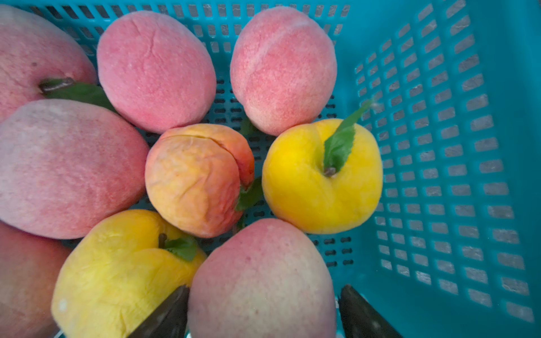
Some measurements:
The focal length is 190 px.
### Turning the photo 90 degrees so its left edge becomes the bottom, would the green leaf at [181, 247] be above or below the gripper?
1) above
2) below
2)

### From the point of view of a person staring straight into this camera, is the teal basket at [440, 261] toward their left or right?
1) left
2) right
1)

